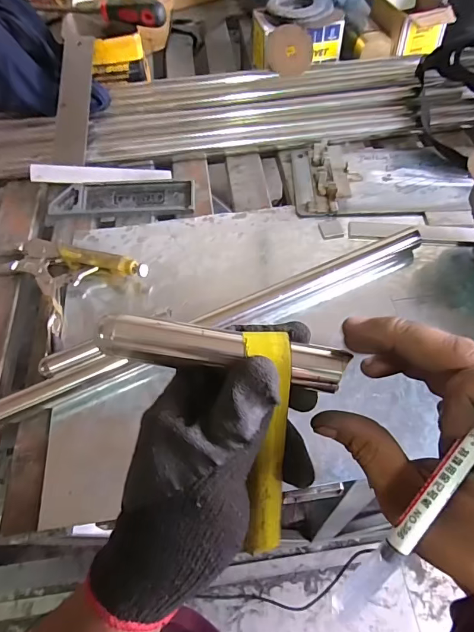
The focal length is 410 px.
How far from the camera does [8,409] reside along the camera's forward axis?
1.173 ft

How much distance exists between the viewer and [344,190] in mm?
523

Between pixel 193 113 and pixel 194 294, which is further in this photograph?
pixel 193 113

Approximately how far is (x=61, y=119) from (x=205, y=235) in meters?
0.276

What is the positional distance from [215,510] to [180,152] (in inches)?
21.46

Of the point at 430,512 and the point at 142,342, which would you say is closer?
the point at 430,512

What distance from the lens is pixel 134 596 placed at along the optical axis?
0.195 meters

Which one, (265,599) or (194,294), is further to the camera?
(265,599)

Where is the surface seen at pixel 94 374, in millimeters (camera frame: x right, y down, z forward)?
(-137, 57, 393)

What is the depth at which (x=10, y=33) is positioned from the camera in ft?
2.053

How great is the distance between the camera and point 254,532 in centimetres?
24.8

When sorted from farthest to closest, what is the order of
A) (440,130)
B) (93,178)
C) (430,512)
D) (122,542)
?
(440,130), (93,178), (122,542), (430,512)

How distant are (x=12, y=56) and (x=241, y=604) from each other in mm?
1184

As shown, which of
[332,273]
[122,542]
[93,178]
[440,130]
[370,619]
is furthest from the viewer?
[370,619]

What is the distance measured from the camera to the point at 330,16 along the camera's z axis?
2.192 ft

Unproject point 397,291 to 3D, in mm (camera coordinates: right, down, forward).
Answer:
(175, -25, 444)

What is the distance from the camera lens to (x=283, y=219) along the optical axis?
518mm

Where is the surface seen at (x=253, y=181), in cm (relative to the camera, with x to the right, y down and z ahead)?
(2.3, -17.9, 57.1)

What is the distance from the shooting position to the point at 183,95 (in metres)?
0.689

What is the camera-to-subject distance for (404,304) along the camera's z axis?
43.4cm

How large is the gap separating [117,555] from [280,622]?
0.972 m

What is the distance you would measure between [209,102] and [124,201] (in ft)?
0.845

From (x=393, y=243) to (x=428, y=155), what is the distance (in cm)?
21.0
